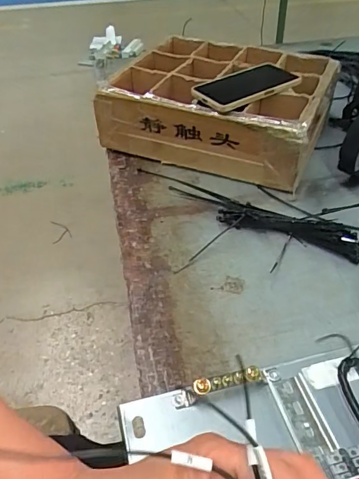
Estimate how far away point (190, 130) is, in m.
0.688
